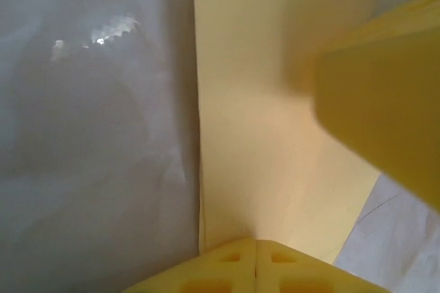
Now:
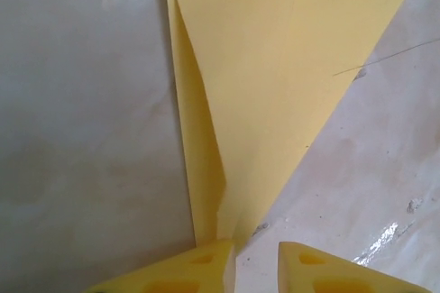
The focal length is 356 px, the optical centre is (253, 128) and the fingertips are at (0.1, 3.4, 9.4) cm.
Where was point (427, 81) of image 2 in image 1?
[395, 226]
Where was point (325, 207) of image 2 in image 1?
out of view
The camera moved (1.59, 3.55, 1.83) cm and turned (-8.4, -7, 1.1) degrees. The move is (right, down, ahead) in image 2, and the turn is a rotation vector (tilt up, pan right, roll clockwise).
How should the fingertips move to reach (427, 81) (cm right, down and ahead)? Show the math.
Same point in image 1: (395, 226)
Lens distortion: small
With the camera's turn undone = (395, 226) rotated by (8.4, 7, -1.1) degrees = (445, 172)
Parallax in y = 172 - 81 = 91 px
Pixels from centre = 172 - 128 = 44 px
Depth = (focal length * move down - pixels from centre * move ahead) / parallax = (356 * 3.55 - 44 * 1.83) / 91 = (1263.8 - 80.52) / 91 = 1183.28 / 91 = 13.0 cm
Right of the camera = (x - centre x) * depth / focal length = (427 - 253) * 13.0 / 356 = 6.4 cm
Down from the camera = (y - centre y) * depth / focal length = (81 - 128) * 13.0 / 356 = -1.7 cm
Offset = (right, down, depth) - fingertips = (6.4, -1.7, 13.0) - (0.1, 3.4, 9.4) = (6.3, -5.1, 3.6) cm
Is that point where the fingertips would close? no
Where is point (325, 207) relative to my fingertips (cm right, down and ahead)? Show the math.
Same point in image 1: out of view, so can't triangulate
Depth ~ 11.4 cm
Right of the camera = (x - centre x) * depth / focal length = (325 - 253) * 11.4 / 356 = 2.3 cm
Down from the camera = (y - centre y) * depth / focal length = (207 - 128) * 11.4 / 356 = 2.5 cm
Offset = (right, down, depth) - fingertips = (2.3, 2.5, 11.4) - (0.1, 3.4, 9.4) = (2.2, -0.9, 2.0) cm
Is that point where the fingertips would close? no
